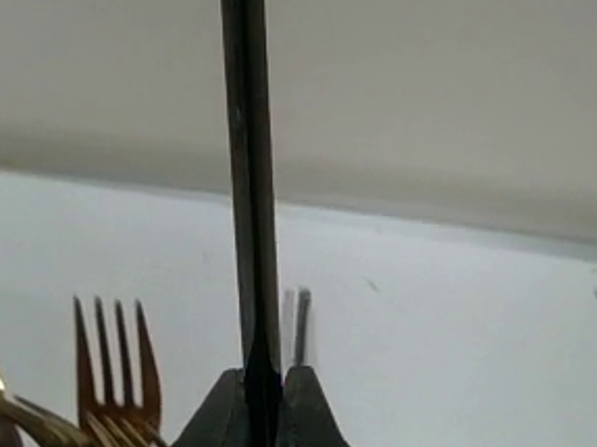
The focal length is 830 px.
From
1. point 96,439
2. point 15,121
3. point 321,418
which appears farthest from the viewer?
point 15,121

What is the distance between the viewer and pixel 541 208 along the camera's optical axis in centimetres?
46.7

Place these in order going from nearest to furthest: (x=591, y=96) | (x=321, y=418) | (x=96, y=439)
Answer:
(x=321, y=418) < (x=96, y=439) < (x=591, y=96)

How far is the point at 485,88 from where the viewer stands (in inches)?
15.04

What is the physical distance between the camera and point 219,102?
1.318ft

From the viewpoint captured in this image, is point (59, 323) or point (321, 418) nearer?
point (321, 418)

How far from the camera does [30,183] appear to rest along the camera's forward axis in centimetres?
43.4

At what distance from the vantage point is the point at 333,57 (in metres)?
0.370

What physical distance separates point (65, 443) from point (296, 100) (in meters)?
0.209

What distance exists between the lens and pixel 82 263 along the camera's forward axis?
416 mm

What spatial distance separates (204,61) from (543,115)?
16.2 centimetres

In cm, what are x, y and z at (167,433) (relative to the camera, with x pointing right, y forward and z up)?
(-6.1, 37.7, -9.8)

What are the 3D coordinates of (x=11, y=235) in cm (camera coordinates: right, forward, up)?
(-14.6, 41.8, -0.7)

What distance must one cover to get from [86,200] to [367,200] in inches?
6.10

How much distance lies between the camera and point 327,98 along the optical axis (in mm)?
394

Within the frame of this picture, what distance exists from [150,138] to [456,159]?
0.159 meters

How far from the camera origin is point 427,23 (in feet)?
1.146

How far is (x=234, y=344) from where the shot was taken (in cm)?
40.6

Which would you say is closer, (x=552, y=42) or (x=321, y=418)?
(x=321, y=418)

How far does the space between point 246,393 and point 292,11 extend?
24.9 cm

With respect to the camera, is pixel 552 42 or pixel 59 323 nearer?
pixel 552 42

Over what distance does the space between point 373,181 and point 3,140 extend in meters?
0.199

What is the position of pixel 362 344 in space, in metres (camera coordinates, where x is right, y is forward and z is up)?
(0.033, 0.417, -0.062)
